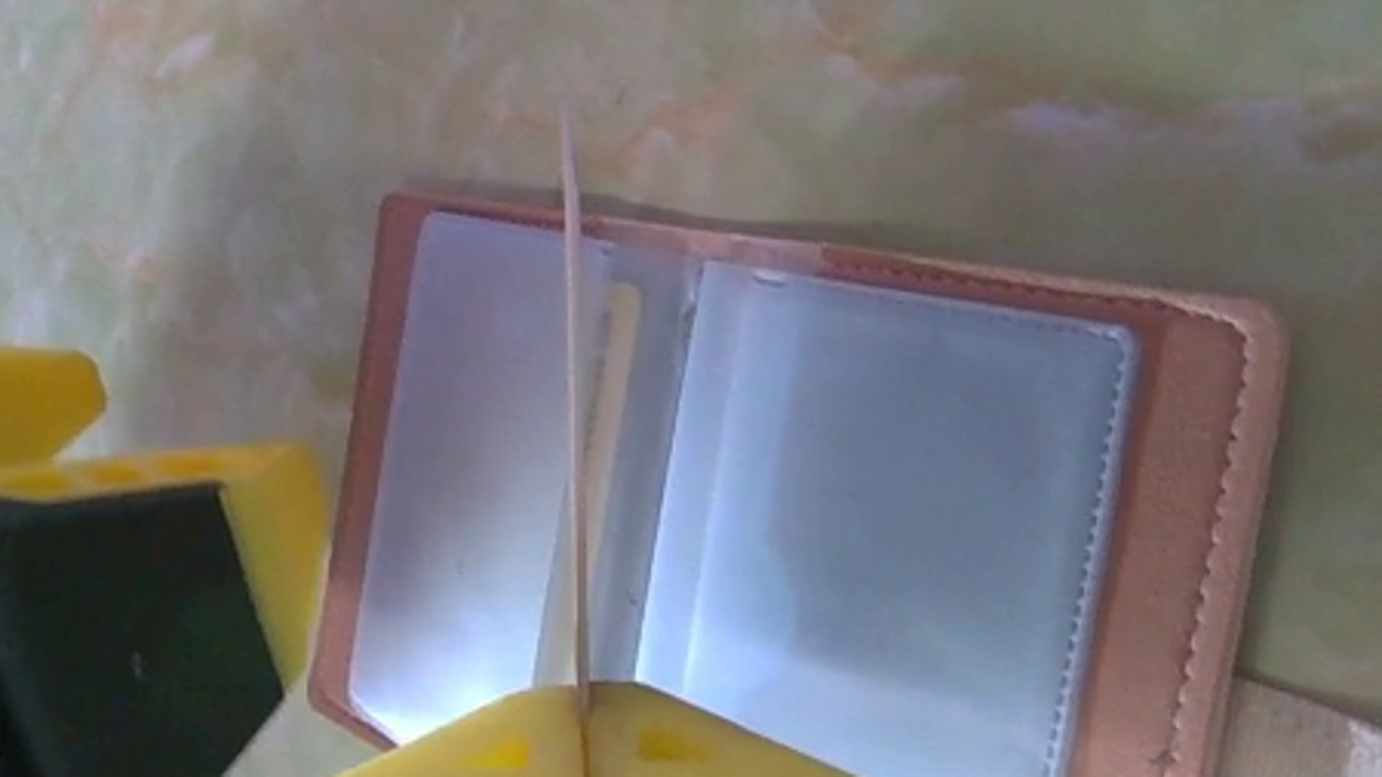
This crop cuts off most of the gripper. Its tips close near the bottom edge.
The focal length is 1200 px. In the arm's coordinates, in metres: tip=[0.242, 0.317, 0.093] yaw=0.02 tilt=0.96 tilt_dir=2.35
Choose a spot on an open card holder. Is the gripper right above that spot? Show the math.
Open card holder: at (892, 462)
Spot straight below the gripper: (1027, 656)
Gap right in the picture ~ -0.016 m
Gap up in the picture ~ 0.024 m
Picture right, in the arm's axes = (cos(yaw), sin(yaw)) = (cos(0.02), sin(0.02)) = (1.000, 0.020)
Picture up, in the arm's axes = (-sin(yaw), cos(yaw)) = (-0.020, 1.000)
Move = gap right * picture right + gap up * picture up = -0.016 * (1.000, 0.020) + 0.024 * (-0.020, 1.000) = (-0.016, 0.024) m
Target = tip + move = (0.242, 0.317) + (-0.016, 0.024) = (0.226, 0.341) m
Length of the move = sqrt((-0.016)**2 + 0.024**2) = 0.029 m
Lined up (within 0.02 m)? 0.029 >= 0.02, so no
